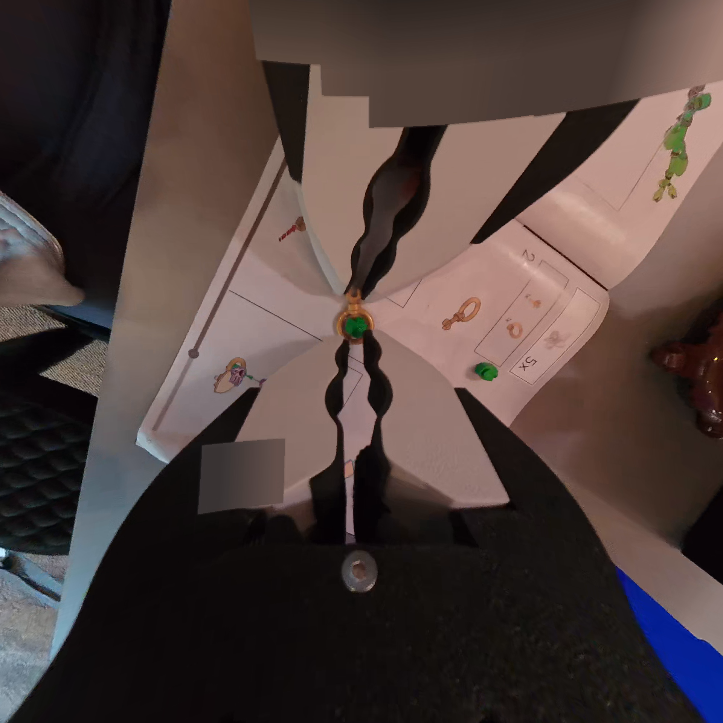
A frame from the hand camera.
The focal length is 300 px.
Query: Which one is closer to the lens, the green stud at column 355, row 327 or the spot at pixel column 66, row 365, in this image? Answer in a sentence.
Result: Between the spot at pixel column 66, row 365 and the green stud at column 355, row 327, the nearer to the camera turns out to be the green stud at column 355, row 327.
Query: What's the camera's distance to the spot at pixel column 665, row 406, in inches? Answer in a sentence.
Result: The distance from the camera to the spot at pixel column 665, row 406 is 7.1 inches.
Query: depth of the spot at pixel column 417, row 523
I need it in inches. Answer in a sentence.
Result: The distance from the camera to the spot at pixel column 417, row 523 is 2.7 inches.
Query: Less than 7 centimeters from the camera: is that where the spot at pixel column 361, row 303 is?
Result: No.
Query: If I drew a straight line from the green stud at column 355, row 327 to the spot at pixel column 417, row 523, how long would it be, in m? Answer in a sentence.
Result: Taking depth into account, the green stud at column 355, row 327 and the spot at pixel column 417, row 523 are 0.098 meters apart.
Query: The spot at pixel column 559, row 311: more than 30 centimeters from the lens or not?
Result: No.
